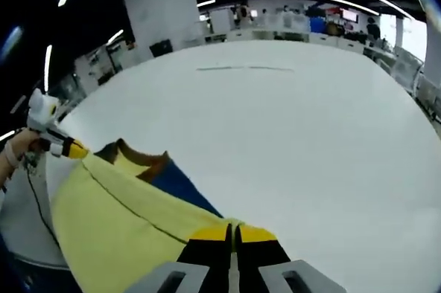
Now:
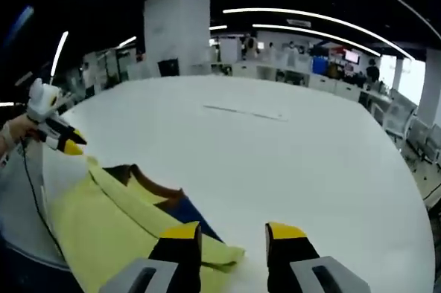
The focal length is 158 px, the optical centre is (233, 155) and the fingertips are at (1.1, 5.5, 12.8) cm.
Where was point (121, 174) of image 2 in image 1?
[108, 153]
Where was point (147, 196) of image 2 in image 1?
[131, 169]
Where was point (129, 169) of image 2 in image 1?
[116, 145]
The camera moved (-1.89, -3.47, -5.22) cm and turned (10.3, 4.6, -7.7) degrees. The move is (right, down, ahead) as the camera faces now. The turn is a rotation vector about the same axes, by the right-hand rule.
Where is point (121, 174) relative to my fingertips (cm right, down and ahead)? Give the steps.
Match in image 1: (108, 153)
Lens distortion: too large to triangulate
Estimated depth ≈ 25.0 cm
Right of the camera ≈ -21.9 cm
Down from the camera ≈ 3.7 cm
Offset = (right, down, depth) − fingertips = (-21.9, 3.7, 25.0) − (1.1, 5.5, 12.8) = (-23.0, -1.8, 12.2) cm
Would the fingertips close on that exact spot? no
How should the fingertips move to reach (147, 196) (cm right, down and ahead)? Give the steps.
Match in image 1: (131, 169)
Lens distortion: too large to triangulate
Estimated depth ≈ 21.7 cm
Right of the camera ≈ -13.5 cm
Down from the camera ≈ 6.5 cm
Offset = (right, down, depth) − fingertips = (-13.5, 6.5, 21.7) − (1.1, 5.5, 12.8) = (-14.6, 1.0, 8.9) cm
Would the fingertips close on that exact spot? no
